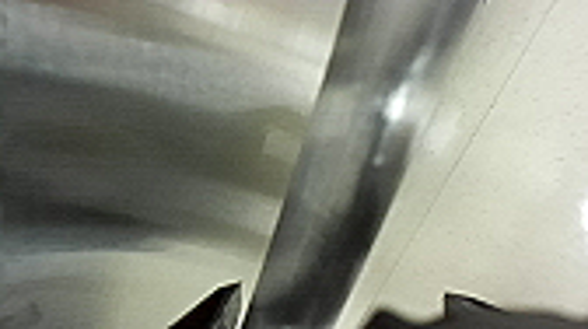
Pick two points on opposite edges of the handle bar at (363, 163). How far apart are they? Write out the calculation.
Actual size ≈ 3.7 cm
Edges: (307, 140), (397, 178)
Size in pixels = sqrt((397 - 307)^2 + (178 - 140)^2) = 98 px
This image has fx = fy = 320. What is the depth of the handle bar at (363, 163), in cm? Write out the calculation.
Distance = focal length * actual size / size in pixels = 320 * 3.7 / 98 = 12.1 cm
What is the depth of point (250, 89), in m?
0.218
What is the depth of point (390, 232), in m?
0.747
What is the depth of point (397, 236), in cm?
75.4
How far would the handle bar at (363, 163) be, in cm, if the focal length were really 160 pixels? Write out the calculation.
Distance = focal length * actual size / size in pixels = 160 * 3.7 / 98 = 6.0 cm
